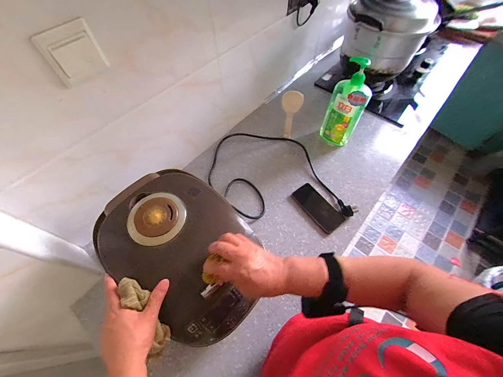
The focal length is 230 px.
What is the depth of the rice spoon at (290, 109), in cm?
77.6
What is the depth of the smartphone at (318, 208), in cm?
70.9
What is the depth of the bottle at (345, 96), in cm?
73.5
